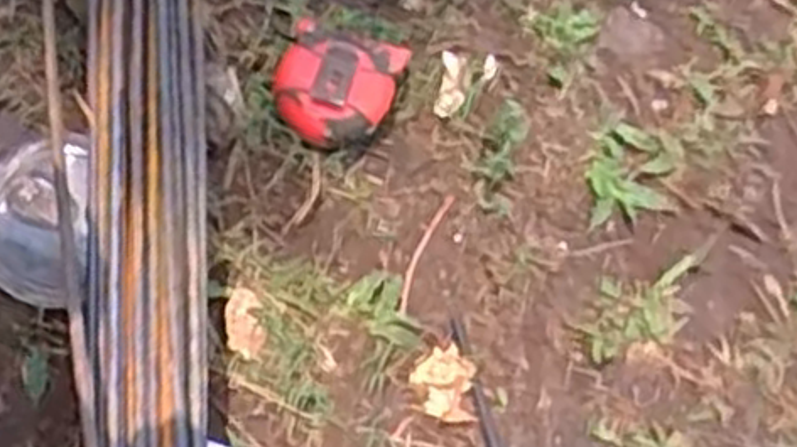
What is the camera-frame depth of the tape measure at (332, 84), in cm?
57.9
